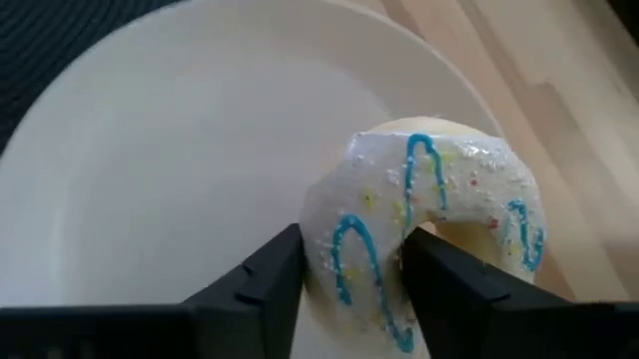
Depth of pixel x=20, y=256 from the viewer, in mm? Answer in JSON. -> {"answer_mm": 111}
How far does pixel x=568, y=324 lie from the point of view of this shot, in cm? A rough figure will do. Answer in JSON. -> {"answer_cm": 4}
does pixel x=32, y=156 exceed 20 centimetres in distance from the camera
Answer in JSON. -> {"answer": false}
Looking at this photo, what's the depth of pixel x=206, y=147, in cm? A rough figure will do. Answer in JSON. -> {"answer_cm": 14}
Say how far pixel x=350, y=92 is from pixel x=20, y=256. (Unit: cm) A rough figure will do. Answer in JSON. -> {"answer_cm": 14}
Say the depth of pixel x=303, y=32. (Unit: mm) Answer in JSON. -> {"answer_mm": 151}
